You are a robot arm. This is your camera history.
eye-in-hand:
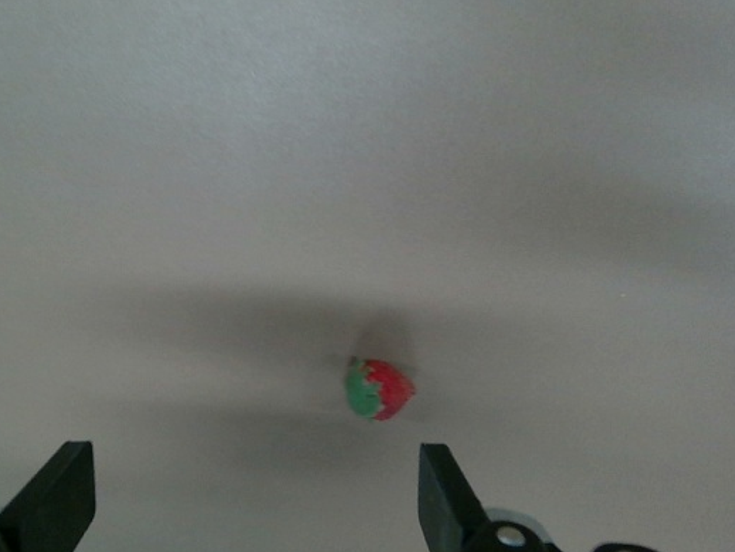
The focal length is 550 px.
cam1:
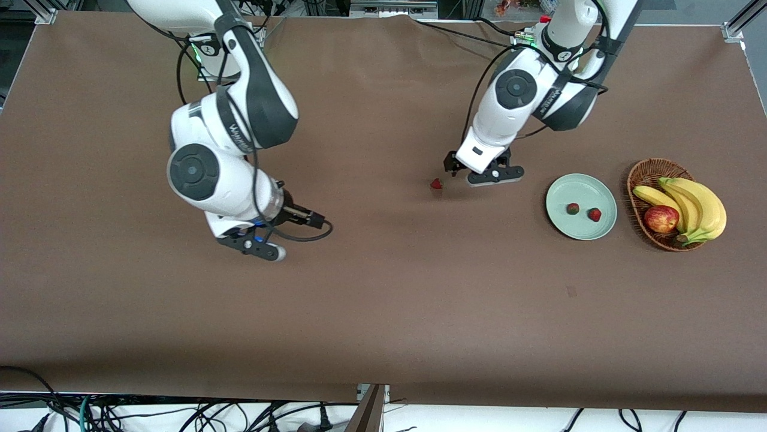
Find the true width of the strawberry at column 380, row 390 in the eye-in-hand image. 0.035 metres
